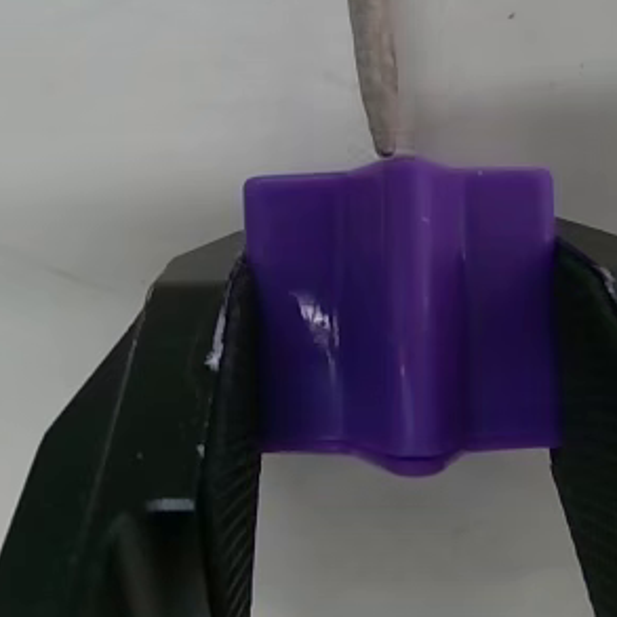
Width-wise, the purple block seen at 399,304 comes in at 29 mm.
The scene depth at the purple block seen at 399,304 is 76 mm.
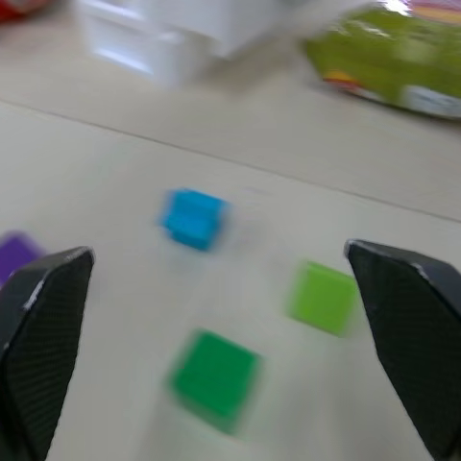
Width-wise, the dark green plastic cube seen at 213,375 comes in at 28 mm.
The scene depth at the dark green plastic cube seen at 213,375 is 148 mm.
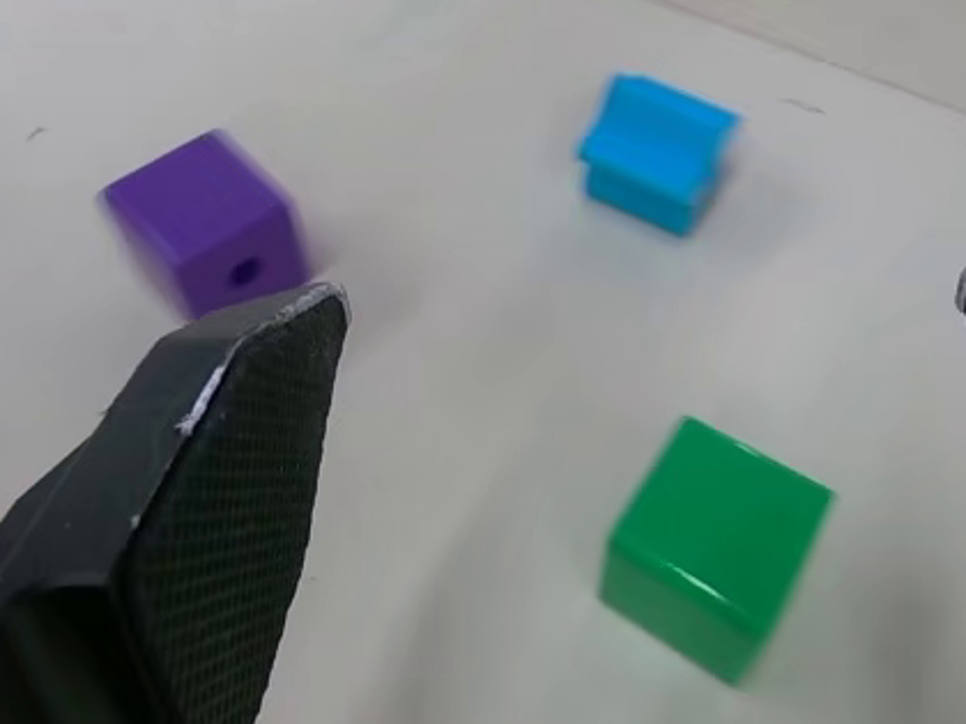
Width-wise, the darker green block seen at 718,543 comes in at 28 mm.
The scene depth at the darker green block seen at 718,543 is 142 mm.
